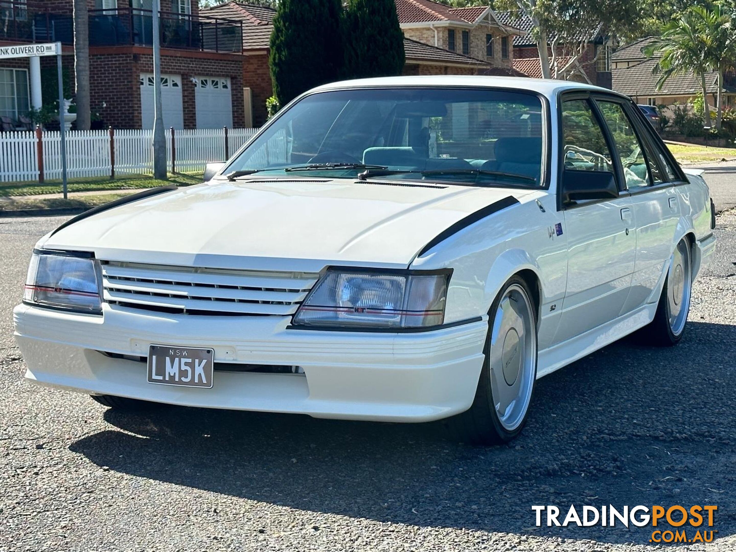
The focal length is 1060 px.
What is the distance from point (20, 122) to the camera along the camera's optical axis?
32.2 metres

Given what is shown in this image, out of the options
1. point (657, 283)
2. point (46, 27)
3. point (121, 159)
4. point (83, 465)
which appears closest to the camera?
point (83, 465)

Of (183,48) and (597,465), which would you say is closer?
(597,465)

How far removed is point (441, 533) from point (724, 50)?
5626cm

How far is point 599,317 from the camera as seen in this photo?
555 centimetres

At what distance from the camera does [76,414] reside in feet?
16.4

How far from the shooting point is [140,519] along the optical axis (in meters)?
3.65

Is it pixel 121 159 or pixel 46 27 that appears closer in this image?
pixel 121 159

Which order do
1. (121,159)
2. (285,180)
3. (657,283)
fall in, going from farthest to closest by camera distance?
(121,159) > (657,283) > (285,180)

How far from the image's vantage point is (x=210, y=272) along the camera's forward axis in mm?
4012

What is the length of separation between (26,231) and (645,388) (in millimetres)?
10979

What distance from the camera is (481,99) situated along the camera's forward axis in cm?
540

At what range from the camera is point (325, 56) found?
32719mm

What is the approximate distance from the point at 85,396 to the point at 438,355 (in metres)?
2.23

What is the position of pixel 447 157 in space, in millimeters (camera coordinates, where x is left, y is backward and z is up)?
(-391, -5223, 589)

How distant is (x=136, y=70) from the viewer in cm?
3366

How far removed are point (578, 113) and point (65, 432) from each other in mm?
3067

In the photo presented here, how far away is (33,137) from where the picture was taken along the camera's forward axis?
23.8 meters

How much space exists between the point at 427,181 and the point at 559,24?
144 ft

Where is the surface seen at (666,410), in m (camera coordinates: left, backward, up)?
(-1.46, -5.16, -0.66)

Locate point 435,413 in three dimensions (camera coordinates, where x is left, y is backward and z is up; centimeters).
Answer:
(-26, -398, -52)

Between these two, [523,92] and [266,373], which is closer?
[266,373]

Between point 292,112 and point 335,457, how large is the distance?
233 cm
